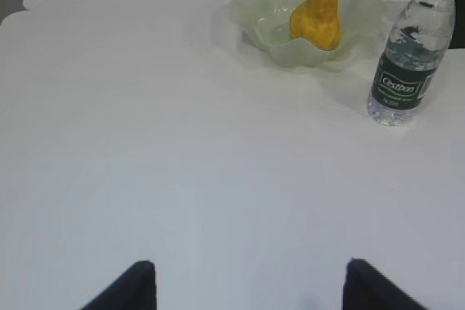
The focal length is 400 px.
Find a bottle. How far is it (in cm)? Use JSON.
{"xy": [408, 65], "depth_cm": 42.3}
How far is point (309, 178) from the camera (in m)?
0.434
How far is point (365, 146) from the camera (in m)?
0.464
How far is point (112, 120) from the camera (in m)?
0.483
